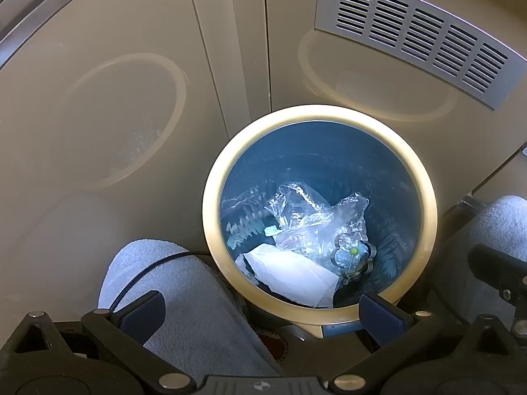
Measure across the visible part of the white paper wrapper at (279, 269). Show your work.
True span ≈ 15.3 cm
Opposite edges: (246, 253), (333, 295)
Apparent span = √((333 − 246)² + (295 − 253)²) = 97 px
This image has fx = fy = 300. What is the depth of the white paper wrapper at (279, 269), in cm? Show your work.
Distance = focal length × true span ÷ apparent span = 300 × 15.3 ÷ 97 = 47.3 cm
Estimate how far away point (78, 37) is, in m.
0.160
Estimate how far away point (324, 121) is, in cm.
38.8
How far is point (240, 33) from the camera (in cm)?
35.4
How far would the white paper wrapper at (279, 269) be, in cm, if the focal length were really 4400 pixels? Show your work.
Distance = focal length × true span ÷ apparent span = 4400 × 15.3 ÷ 97 = 694.0 cm
